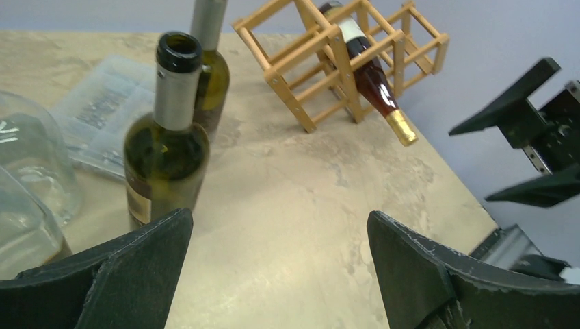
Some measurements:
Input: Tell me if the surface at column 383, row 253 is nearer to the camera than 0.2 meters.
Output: Yes.
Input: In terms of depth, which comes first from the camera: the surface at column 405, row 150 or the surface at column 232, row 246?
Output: The surface at column 232, row 246, it seems.
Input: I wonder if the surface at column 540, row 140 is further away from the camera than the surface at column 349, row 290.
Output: No.
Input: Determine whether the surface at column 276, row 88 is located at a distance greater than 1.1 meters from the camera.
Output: No.
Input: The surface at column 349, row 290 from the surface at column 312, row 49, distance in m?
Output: Estimated: 0.367 meters.
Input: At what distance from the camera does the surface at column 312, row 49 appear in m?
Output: Its depth is about 0.414 meters.
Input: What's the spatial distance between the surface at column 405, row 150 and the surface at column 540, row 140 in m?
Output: roughly 0.379 meters
